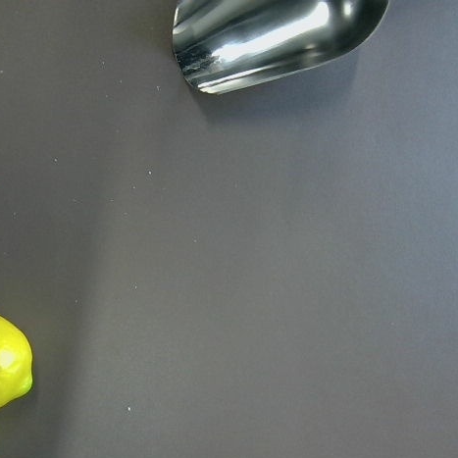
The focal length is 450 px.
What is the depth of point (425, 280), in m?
0.350
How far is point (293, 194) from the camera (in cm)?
34.4
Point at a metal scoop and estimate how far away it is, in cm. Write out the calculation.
Pixel: (231, 44)
Endpoints: (174, 47), (355, 47)
Span in pixels = 355 - 174 = 181 px
True span ~ 12.5 cm
Depth = focal length * true span / span in pixels = 450 * 12.5 / 181 = 31.1 cm
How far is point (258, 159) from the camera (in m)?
0.342
